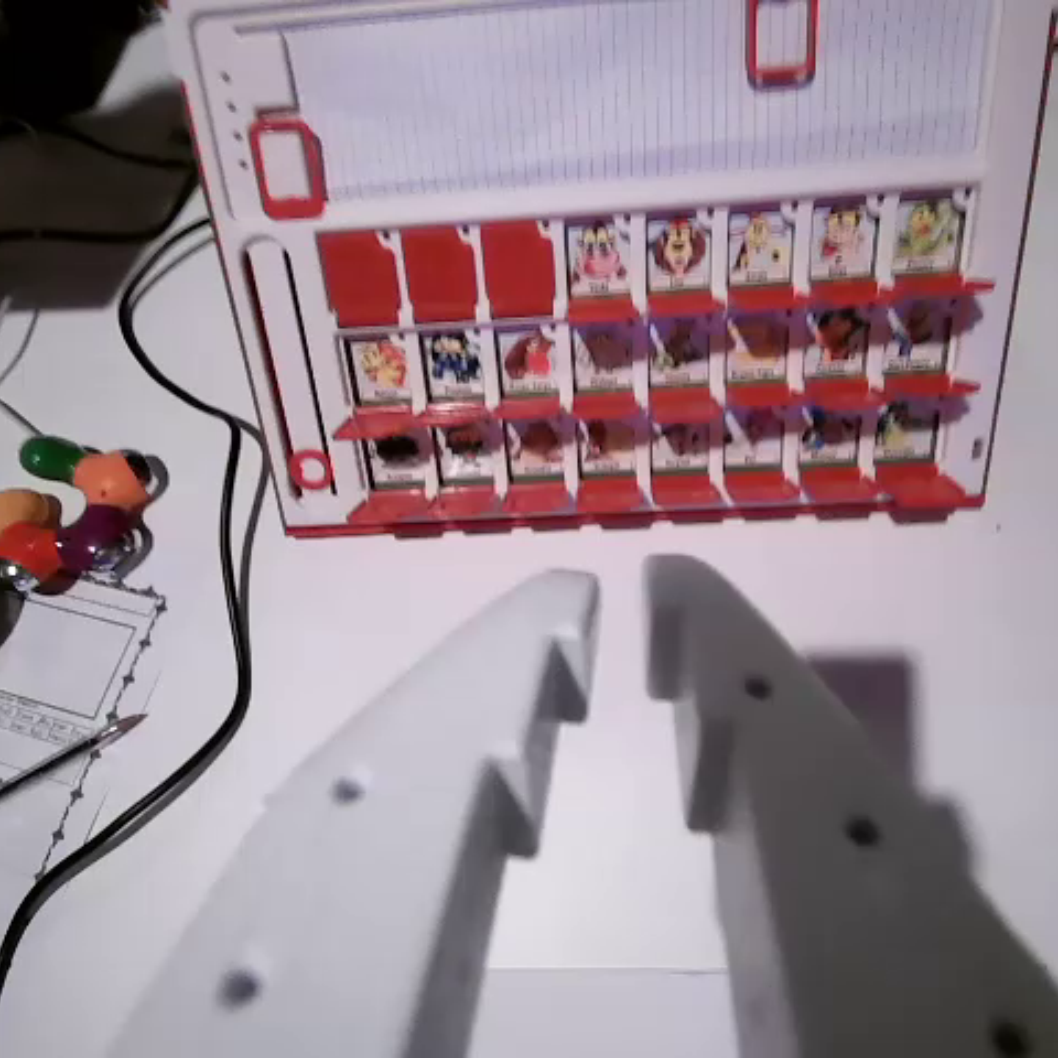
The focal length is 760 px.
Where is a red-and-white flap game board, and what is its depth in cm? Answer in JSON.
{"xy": [265, 353], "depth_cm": 31.5}
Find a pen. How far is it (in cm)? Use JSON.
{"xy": [1, 783], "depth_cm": 32.2}
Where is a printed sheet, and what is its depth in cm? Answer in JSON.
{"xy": [42, 671], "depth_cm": 34.0}
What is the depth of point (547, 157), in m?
0.281
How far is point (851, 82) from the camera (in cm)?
27.0
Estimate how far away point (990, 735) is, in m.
0.295
